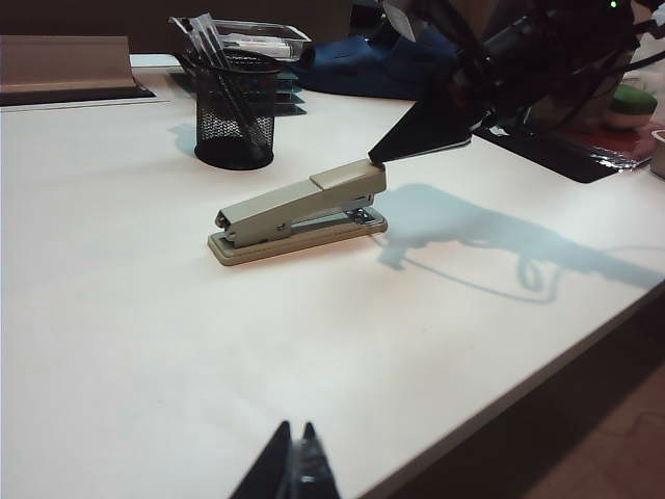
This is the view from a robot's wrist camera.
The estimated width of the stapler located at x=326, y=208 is fifty-one millimetres.
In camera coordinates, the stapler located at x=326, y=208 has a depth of three hundred eighty-one millimetres.
